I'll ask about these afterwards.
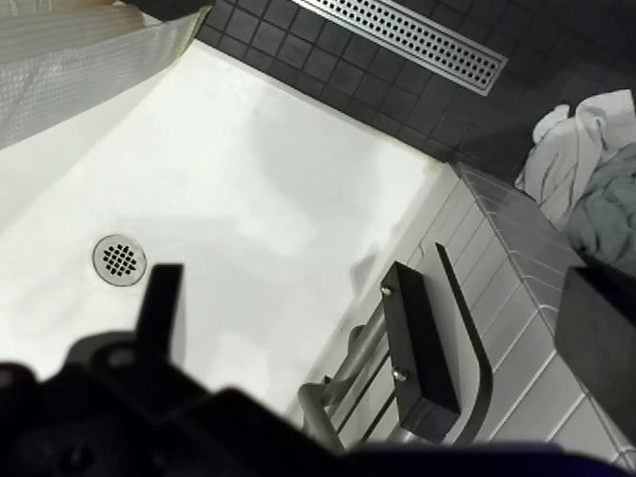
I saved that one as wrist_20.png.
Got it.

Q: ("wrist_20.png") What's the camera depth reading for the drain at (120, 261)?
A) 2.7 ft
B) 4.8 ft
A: B) 4.8 ft
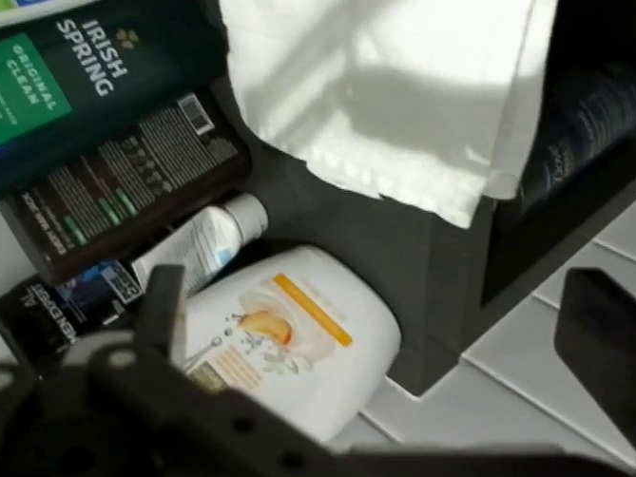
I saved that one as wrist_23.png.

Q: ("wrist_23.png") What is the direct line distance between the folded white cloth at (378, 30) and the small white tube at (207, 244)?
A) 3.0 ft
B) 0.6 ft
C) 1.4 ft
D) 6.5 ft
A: B) 0.6 ft
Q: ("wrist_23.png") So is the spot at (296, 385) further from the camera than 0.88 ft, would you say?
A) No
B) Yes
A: B) Yes
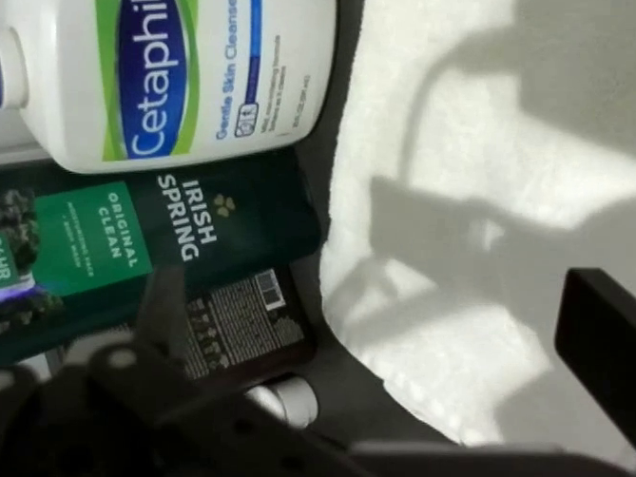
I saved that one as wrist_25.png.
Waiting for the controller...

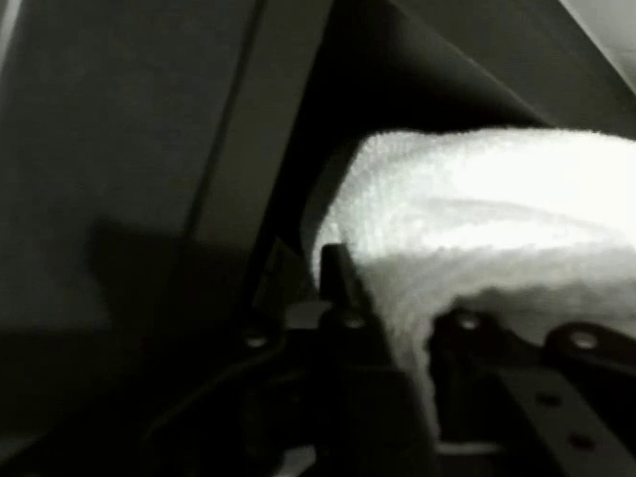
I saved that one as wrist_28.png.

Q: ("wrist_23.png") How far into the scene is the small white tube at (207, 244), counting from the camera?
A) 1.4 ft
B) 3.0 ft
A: A) 1.4 ft
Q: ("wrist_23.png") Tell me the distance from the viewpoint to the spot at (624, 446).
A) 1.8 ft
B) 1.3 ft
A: B) 1.3 ft
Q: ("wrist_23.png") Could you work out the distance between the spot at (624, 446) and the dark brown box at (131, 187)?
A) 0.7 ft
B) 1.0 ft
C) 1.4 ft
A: B) 1.0 ft
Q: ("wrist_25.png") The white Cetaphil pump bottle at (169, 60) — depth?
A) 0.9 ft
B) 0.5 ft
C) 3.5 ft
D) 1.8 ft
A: A) 0.9 ft
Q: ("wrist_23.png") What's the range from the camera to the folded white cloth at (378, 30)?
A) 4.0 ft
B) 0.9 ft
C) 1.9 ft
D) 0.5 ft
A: B) 0.9 ft
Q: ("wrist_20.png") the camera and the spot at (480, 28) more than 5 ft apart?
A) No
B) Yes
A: A) No
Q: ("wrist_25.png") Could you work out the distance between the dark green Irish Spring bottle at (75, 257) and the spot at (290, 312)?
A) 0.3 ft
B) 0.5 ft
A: B) 0.5 ft
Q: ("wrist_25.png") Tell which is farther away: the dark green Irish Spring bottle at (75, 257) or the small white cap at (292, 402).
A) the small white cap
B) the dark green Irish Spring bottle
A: A) the small white cap
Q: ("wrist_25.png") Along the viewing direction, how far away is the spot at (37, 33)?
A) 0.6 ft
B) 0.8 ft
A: B) 0.8 ft
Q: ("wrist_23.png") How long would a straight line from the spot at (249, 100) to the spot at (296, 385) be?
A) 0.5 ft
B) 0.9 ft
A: A) 0.5 ft
